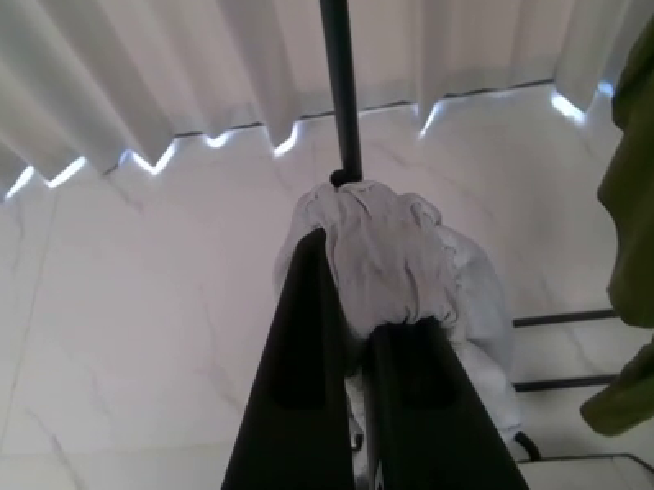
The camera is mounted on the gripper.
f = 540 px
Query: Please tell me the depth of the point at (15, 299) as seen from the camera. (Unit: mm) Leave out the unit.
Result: 1404
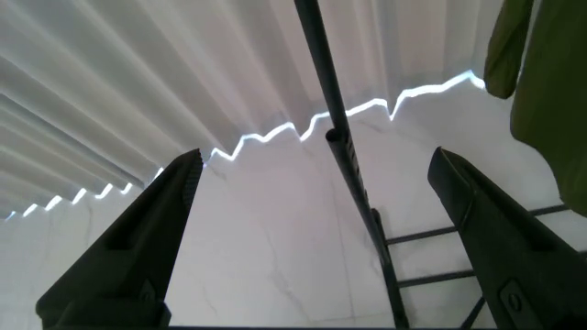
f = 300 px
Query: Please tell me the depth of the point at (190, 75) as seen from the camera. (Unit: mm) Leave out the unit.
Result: 1158
